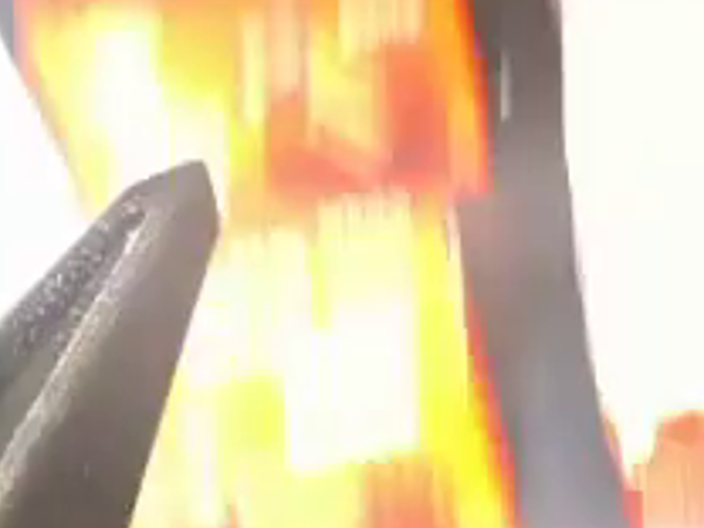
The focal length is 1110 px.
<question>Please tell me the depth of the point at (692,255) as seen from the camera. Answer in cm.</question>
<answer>23.5 centimetres</answer>
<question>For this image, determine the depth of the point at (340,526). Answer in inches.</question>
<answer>11.4 inches</answer>
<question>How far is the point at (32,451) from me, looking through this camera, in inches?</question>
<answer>3.4 inches</answer>
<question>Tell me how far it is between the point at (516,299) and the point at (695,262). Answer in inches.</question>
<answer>6.1 inches</answer>
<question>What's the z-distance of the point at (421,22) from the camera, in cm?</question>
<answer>42.2 centimetres</answer>
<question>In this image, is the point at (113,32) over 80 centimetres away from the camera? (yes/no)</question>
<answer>no</answer>
